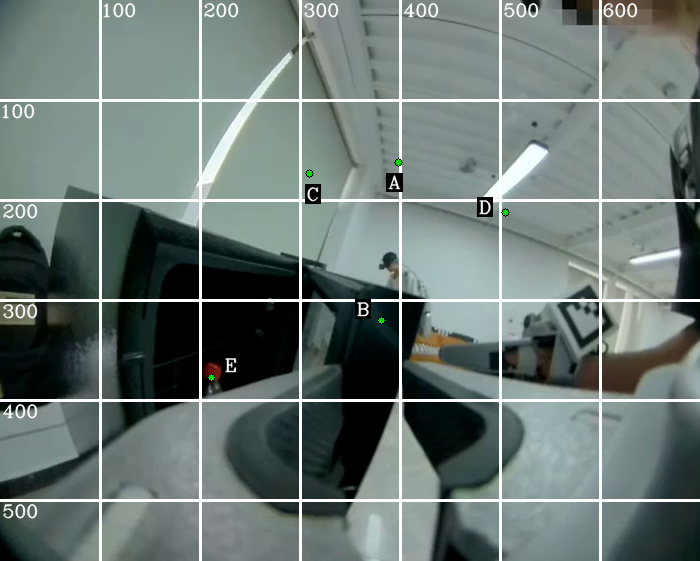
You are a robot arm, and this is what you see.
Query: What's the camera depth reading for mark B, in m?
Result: 0.10 m, roughly.
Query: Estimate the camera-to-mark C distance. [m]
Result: Looks like 1.80 m.
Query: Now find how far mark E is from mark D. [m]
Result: My estimate is 4.49 m.
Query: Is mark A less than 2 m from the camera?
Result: no
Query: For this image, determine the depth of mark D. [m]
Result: Estimated at 3.07 m.
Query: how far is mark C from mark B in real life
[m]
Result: The distance is about 2.05 m.
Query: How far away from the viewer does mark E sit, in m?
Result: Roughly 0.31 m.
